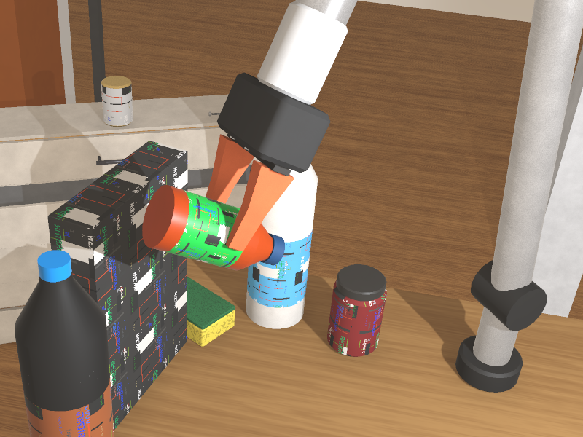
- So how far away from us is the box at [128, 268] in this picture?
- In this image, the depth of the box at [128, 268] is roughly 0.881 meters.
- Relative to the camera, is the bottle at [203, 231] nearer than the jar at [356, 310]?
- Yep.
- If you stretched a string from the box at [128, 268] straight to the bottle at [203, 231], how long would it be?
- Between the box at [128, 268] and the bottle at [203, 231], the distance is 0.215 meters.
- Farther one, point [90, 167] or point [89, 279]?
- Of the pair point [90, 167] and point [89, 279], the one farther out is point [90, 167].
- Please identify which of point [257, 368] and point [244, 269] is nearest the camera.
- Looking at point [257, 368] and point [244, 269], what sits nearer the lens is point [257, 368].
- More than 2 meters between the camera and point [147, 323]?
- Nope.
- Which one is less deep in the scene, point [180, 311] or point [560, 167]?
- Of point [180, 311] and point [560, 167], the lower depth value goes to point [180, 311].
